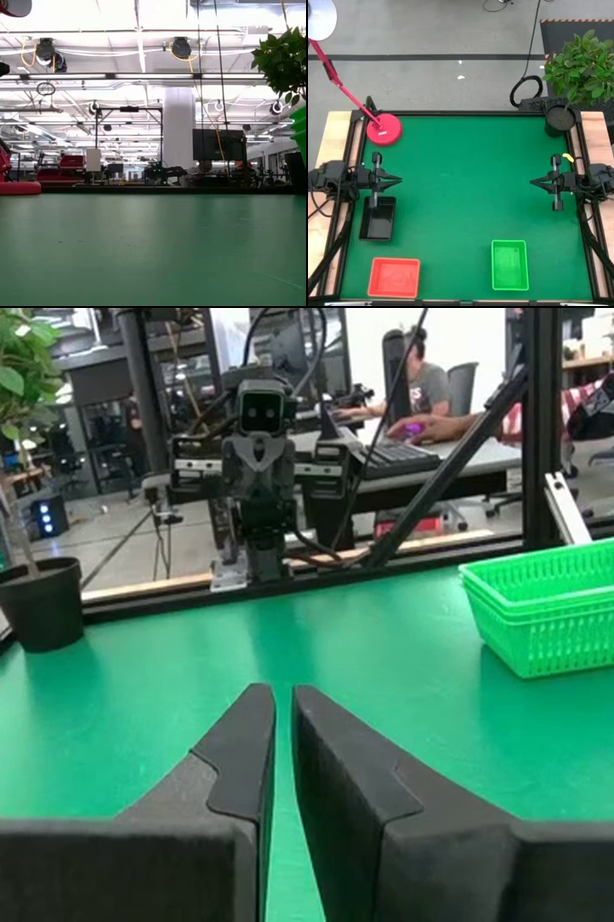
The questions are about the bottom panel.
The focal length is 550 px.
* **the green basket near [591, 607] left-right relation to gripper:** right
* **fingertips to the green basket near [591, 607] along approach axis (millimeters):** 300
